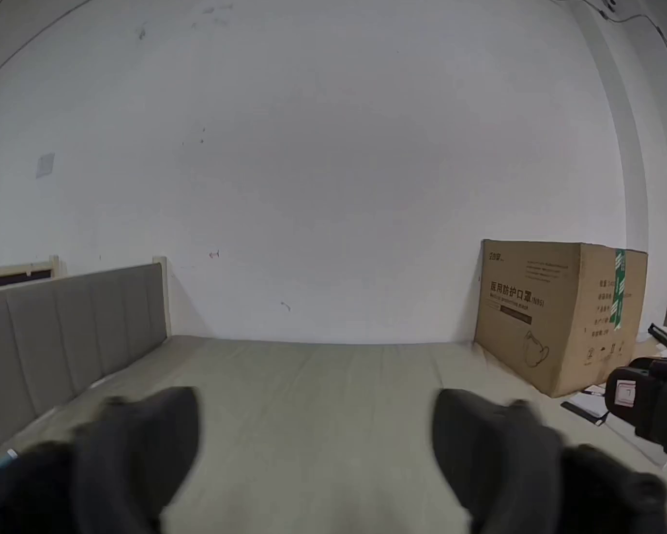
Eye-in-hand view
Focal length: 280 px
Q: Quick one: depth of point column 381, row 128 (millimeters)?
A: About 1132 millimeters.
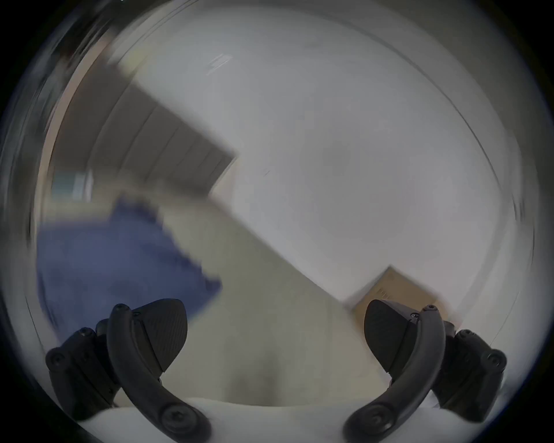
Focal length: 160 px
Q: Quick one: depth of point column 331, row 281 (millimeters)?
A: About 1166 millimeters.
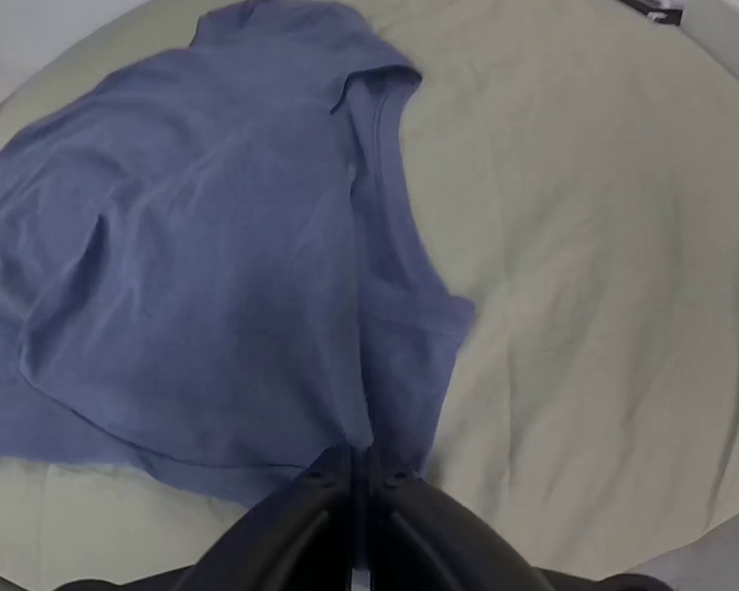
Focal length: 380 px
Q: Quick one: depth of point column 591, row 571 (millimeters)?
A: About 106 millimeters.
